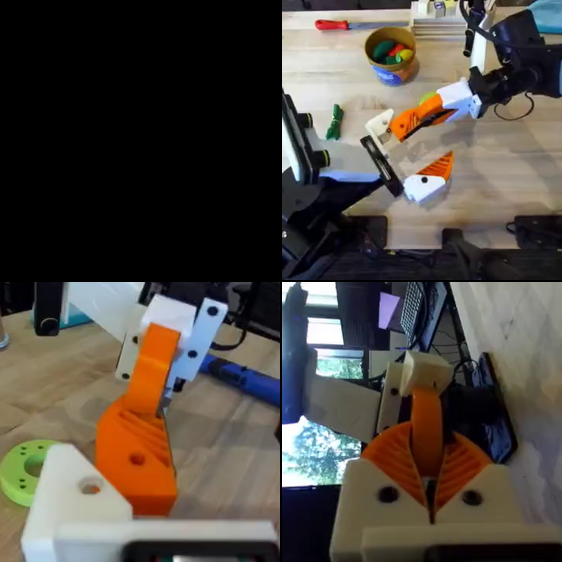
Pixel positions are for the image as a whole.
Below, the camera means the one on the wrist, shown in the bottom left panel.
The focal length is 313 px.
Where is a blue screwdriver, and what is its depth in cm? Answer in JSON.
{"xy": [253, 386], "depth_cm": 57.7}
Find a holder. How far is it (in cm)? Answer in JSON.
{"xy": [13, 474], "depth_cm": 33.2}
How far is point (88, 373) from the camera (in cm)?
56.4
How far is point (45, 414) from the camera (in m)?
0.450
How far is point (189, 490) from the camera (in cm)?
37.9
